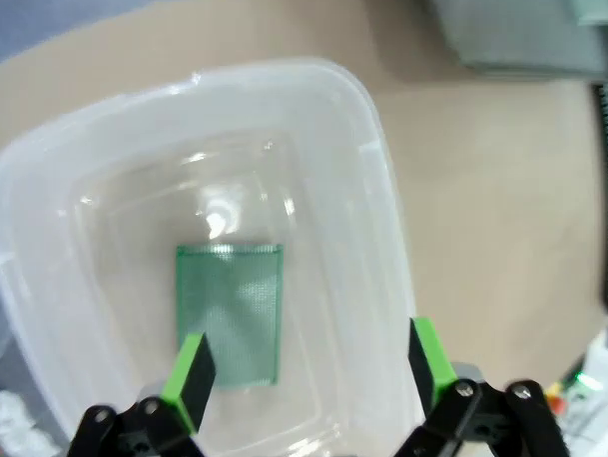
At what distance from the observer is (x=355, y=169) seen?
0.672ft

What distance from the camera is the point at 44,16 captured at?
0.201 metres

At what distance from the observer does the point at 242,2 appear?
9.89 inches

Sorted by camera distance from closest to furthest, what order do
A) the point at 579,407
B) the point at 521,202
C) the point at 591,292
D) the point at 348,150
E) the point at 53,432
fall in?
the point at 348,150
the point at 53,432
the point at 521,202
the point at 591,292
the point at 579,407

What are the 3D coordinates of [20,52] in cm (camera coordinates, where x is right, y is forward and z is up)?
(-22.6, 19.9, 14.1)

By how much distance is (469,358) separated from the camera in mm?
380

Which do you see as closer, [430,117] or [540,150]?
[430,117]

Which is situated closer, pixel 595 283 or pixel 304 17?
pixel 304 17

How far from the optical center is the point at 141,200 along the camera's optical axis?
246 mm

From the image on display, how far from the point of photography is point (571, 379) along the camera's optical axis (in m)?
0.682

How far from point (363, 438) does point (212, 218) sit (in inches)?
10.82

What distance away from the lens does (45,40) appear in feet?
0.675

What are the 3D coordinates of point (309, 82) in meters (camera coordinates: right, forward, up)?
(0.003, 0.178, 0.076)

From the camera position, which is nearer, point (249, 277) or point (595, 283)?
point (249, 277)

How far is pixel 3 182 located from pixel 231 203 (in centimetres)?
16.4

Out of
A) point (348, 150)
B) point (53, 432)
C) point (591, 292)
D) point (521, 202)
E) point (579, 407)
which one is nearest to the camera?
point (348, 150)

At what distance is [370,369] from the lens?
1.083ft

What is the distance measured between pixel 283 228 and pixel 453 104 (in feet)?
0.693

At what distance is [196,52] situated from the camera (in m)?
0.247

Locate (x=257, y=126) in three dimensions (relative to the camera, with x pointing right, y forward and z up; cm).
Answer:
(-3.6, 26.8, 7.8)

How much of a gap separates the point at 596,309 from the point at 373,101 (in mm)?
568

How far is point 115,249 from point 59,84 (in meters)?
0.137

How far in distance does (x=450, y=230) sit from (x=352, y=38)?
0.205 metres
